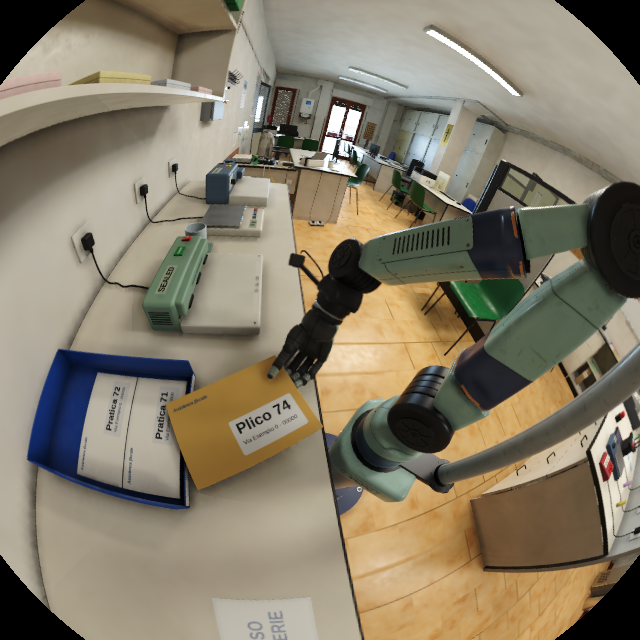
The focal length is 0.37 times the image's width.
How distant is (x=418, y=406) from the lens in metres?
0.310

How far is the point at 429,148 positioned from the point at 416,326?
242.86 inches

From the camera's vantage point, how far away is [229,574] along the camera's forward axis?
0.194m

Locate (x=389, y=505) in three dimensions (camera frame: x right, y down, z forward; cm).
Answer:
(38.0, 101.3, 99.2)

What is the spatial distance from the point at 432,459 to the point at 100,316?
0.910 meters

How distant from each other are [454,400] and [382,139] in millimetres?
9775

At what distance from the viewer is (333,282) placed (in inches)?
14.46

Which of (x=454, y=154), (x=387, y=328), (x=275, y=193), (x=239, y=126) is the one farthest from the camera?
(x=454, y=154)

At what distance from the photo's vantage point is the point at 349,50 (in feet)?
7.213

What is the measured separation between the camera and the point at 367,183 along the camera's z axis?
539.7 cm

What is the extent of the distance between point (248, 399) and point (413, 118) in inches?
349.96

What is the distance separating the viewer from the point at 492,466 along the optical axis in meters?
0.301

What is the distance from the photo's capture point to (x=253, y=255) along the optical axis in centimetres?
66.2

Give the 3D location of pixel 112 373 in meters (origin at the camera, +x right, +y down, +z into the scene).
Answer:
(-0.430, 0.111, 0.355)

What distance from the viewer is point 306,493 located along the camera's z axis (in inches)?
12.62

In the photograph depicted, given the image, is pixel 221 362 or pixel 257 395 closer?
pixel 257 395

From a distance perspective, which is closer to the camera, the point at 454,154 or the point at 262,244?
the point at 262,244

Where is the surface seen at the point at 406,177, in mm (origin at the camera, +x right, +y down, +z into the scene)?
(2467, -4065, 5676)

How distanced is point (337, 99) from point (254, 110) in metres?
4.651

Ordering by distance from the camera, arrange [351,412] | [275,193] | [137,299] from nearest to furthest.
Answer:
[137,299] → [275,193] → [351,412]

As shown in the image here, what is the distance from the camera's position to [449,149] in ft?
11.853

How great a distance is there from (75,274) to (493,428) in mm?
2477

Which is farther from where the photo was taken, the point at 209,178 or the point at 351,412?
the point at 351,412
